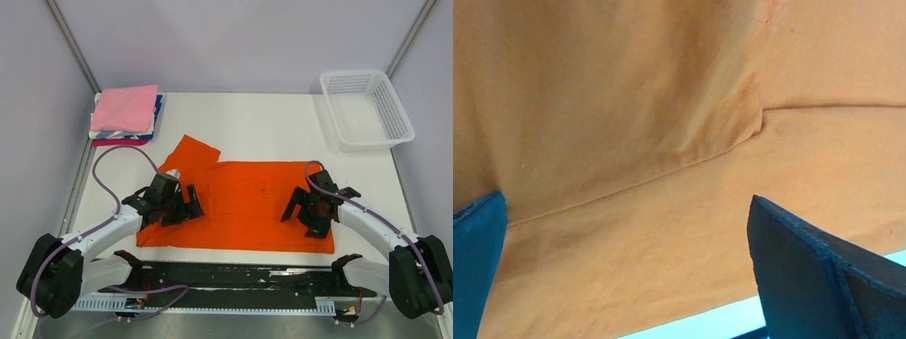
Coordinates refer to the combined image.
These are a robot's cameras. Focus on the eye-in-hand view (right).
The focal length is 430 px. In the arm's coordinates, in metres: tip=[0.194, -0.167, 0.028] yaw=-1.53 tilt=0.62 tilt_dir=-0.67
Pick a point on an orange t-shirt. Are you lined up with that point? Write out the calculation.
Orange t-shirt: pixel (597, 44)
Where the gripper would land, going straight down: (598, 176)
Offset right in the image ≈ -0.002 m
Offset up in the image ≈ 0.052 m
Image right, in the arm's axes = (cos(yaw), sin(yaw)) = (cos(-1.53), sin(-1.53)) = (0.041, -0.999)
Image up, in the arm's axes = (-sin(yaw), cos(yaw)) = (0.999, 0.041)
Move = offset right * image right + offset up * image up = -0.002 * (0.041, -0.999) + 0.052 * (0.999, 0.041) = (0.052, 0.004) m
Target = tip + move = (0.194, -0.167) + (0.052, 0.004) = (0.246, -0.163) m
Distance to move = sqrt(0.052^2 + 0.004^2) = 0.052 m
Lined up (within 0.02 m)? 0.052 >= 0.02, so no
